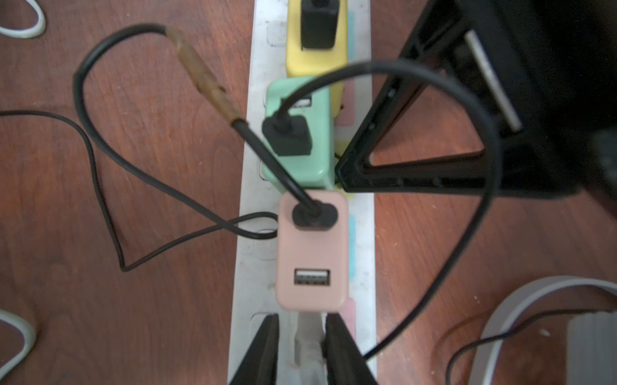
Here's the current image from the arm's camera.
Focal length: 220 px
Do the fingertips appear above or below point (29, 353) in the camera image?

above

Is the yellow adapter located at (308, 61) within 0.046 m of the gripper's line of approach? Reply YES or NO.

NO

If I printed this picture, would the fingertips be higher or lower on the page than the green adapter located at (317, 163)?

lower

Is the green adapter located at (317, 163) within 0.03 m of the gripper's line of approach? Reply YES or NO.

NO

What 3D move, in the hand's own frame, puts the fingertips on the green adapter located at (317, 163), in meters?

right by 0.004 m, up by 0.062 m, forward by 0.012 m

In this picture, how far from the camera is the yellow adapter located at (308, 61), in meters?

0.088 m

